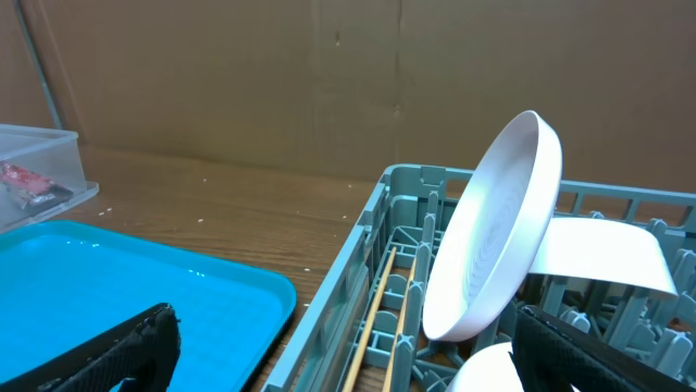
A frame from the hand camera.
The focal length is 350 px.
[request] How far does the plate seen at (495, 229) lie from the point of view of this shot?
[reply] 0.290 m
[request] how about the chopsticks seen at (374, 307), is it farther than 0.62 m from the camera
[reply] No
[request] Figure out whether the spot at (482, 212) or the spot at (393, 212) is nearer the camera.
[reply] The spot at (482, 212)
